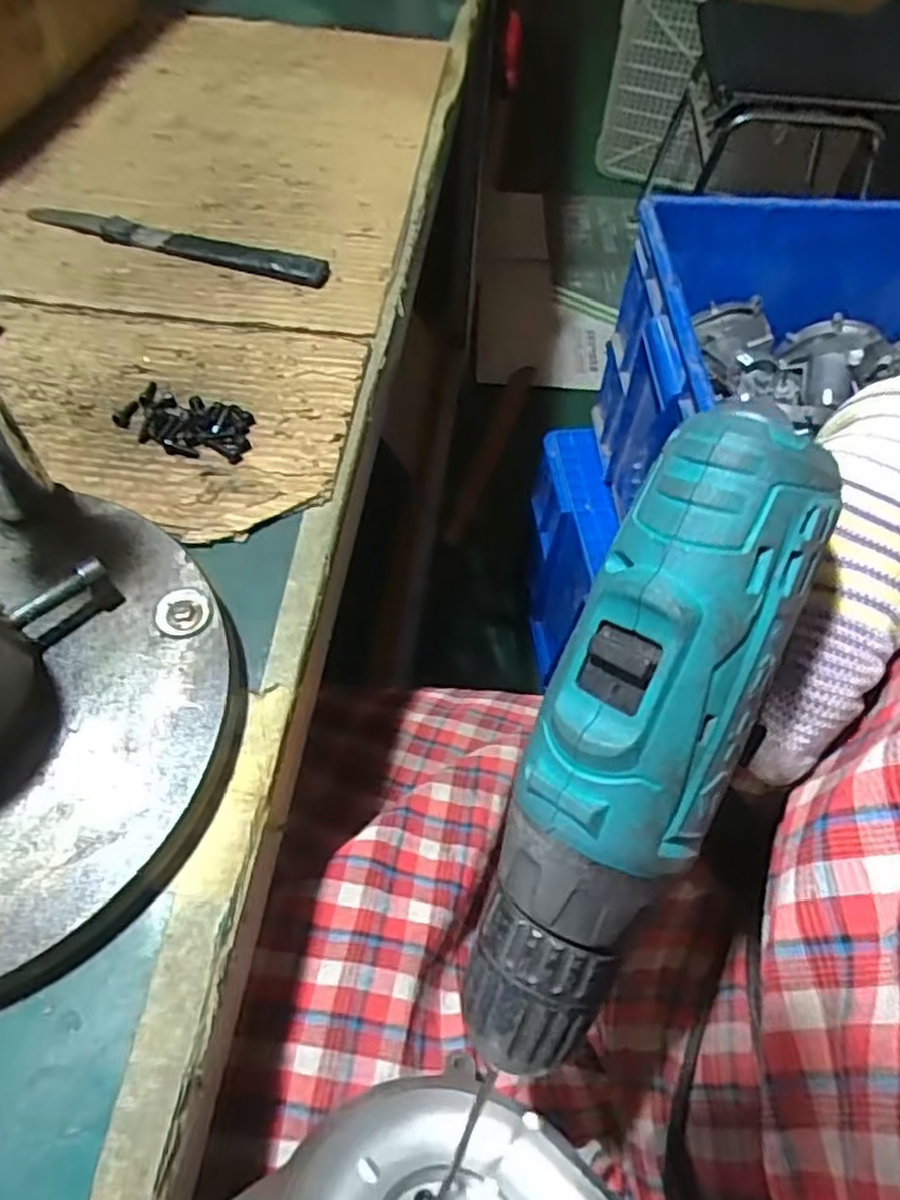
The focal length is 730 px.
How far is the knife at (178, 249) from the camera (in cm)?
43.6
